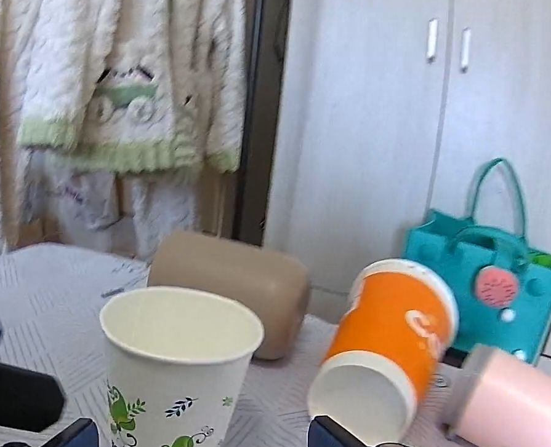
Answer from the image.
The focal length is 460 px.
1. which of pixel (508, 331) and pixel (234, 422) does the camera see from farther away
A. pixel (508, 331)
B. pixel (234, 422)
A. pixel (508, 331)
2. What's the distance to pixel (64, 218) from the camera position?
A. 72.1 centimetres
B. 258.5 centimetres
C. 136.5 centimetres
C. 136.5 centimetres
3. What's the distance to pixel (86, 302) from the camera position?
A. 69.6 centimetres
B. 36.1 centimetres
B. 36.1 centimetres
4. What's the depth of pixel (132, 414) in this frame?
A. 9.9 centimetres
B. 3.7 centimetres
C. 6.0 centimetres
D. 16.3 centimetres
D. 16.3 centimetres
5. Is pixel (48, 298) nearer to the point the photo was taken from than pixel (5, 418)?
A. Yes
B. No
B. No
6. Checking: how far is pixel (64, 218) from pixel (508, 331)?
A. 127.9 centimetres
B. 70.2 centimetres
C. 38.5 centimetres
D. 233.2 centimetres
A. 127.9 centimetres
